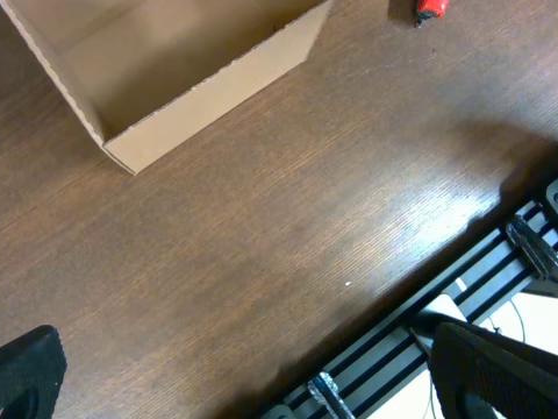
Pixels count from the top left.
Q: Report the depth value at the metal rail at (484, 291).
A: roughly 360 millimeters
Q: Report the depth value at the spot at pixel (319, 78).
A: roughly 364 millimeters
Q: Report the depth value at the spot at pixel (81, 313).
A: roughly 316 millimeters
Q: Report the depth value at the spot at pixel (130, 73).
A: roughly 335 millimeters
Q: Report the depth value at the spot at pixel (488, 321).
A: roughly 375 millimeters
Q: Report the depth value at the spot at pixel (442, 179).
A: roughly 379 millimeters
